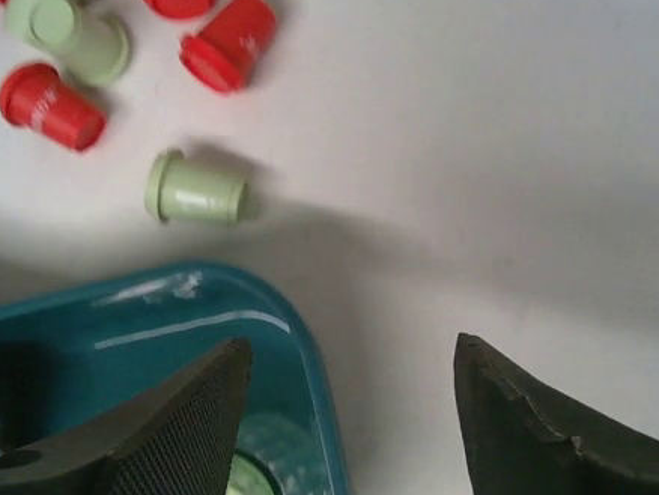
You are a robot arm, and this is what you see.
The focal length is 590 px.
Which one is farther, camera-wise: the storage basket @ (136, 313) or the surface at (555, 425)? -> The storage basket @ (136, 313) is deeper.
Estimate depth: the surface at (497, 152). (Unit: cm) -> It's about 27.5 cm away.
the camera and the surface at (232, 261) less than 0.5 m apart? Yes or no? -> yes
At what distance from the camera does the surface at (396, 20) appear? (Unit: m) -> Close to 0.294 m.
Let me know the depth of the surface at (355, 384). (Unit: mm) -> About 274 mm from the camera.
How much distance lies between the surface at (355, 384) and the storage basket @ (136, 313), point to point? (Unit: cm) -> My estimate is 10.7 cm.
